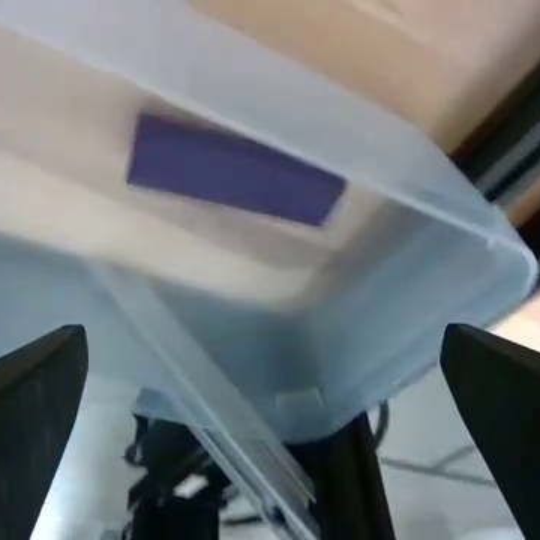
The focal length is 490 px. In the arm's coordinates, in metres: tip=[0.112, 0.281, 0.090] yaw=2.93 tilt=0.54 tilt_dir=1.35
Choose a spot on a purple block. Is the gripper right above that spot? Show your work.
Purple block: pixel (200, 164)
Spot straight below the gripper: (263, 112)
Error right in the picture: about -0.022 m
Error up in the picture: about -0.017 m
Picture right, in the arm's axes = (cos(yaw), sin(yaw)) = (cos(2.93), sin(2.93)) = (-0.978, 0.210)
Picture up, in the arm's axes = (-sin(yaw), cos(yaw)) = (-0.210, -0.978)
Move = error right * picture right + error up * picture up = -0.022 * (-0.978, 0.210) + (-0.017) * (-0.210, -0.978) = (0.025, 0.012) m
New position = tip + move = (0.112, 0.281) + (0.025, 0.012) = (0.137, 0.293) m
Distance to move = sqrt(0.025^2 + 0.012^2) = 0.028 m
Lined up (within 0.02 m)? 0.028 >= 0.02, so no
